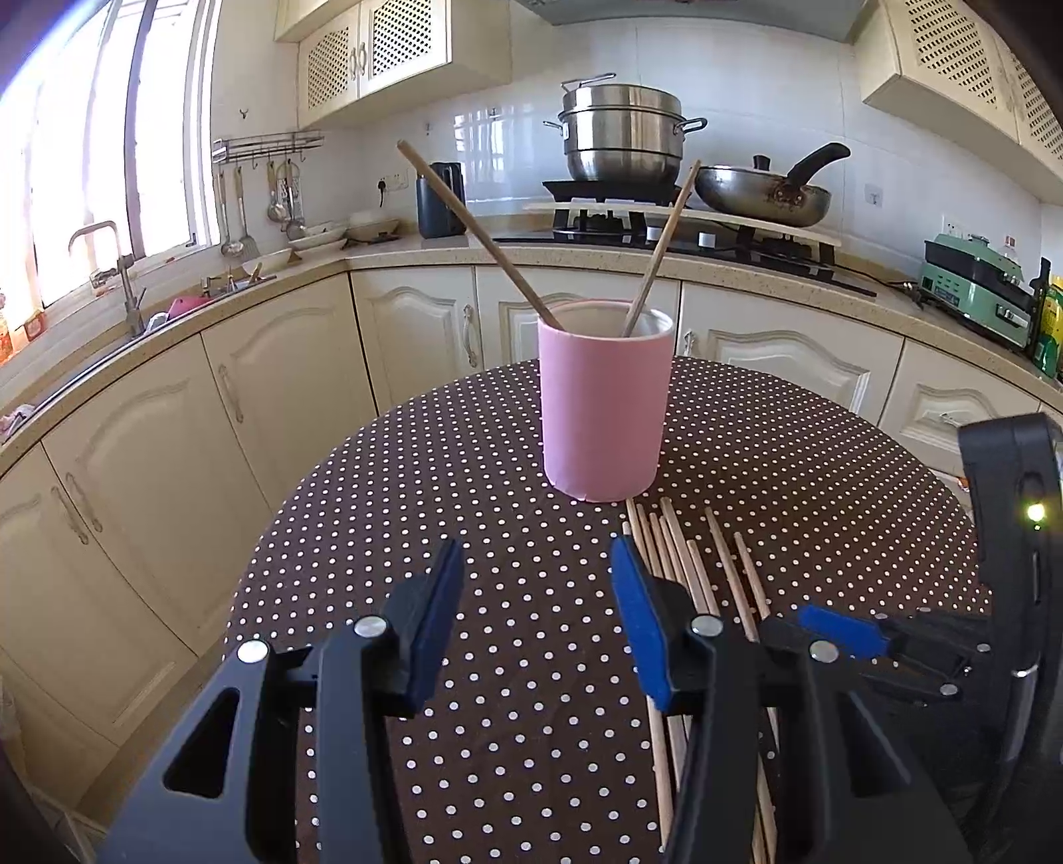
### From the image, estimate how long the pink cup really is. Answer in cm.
Around 13.5 centimetres.

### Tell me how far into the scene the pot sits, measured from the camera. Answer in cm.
Around 64.8 centimetres.

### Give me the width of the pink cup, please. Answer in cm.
Around 7.6 centimetres.

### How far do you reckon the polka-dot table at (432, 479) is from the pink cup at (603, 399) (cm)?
Around 13.7 centimetres.

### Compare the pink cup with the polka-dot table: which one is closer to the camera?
The pink cup.

